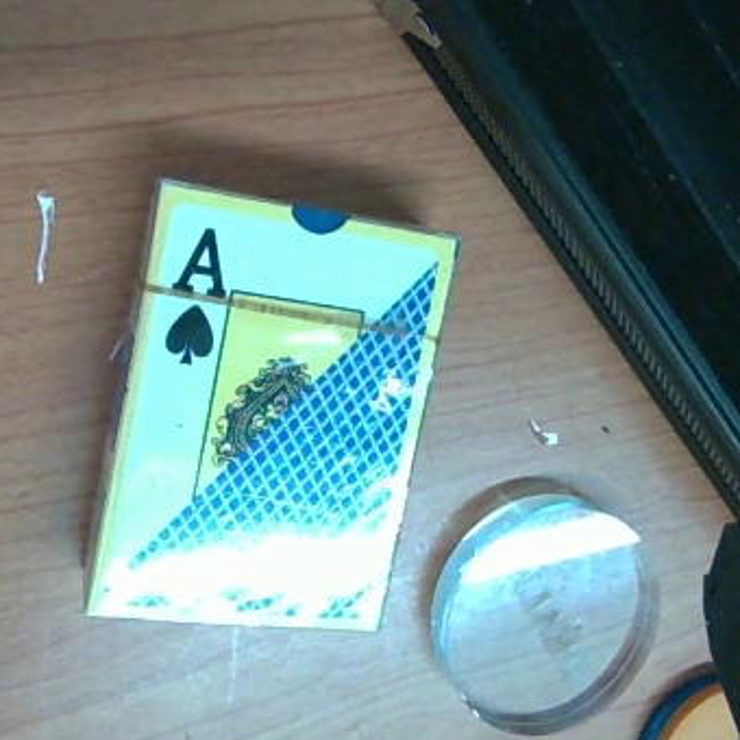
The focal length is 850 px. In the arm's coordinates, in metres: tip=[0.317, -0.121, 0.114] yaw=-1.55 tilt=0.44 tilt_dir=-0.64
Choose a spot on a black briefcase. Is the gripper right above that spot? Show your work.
Black briefcase: at (736, 77)
Going straight down, the gripper lands at: (211, 402)
Error right in the image: about 0.129 m
Error up in the image: about 0.069 m
Image right, in the arm's axes = (cos(yaw), sin(yaw)) = (cos(-1.55), sin(-1.55)) = (0.021, -1.000)
Image up, in the arm's axes = (-sin(yaw), cos(yaw)) = (1.000, 0.021)
Move = error right * image right + error up * image up = 0.129 * (0.021, -1.000) + 0.069 * (1.000, 0.021) = (0.072, -0.128) m
Goal = tip + move = (0.317, -0.121) + (0.072, -0.128) = (0.389, -0.249) m
Distance to move = sqrt(0.072^2 + (-0.128)^2) = 0.147 m
Lined up (within 0.02 m)? 0.147 >= 0.02, so no
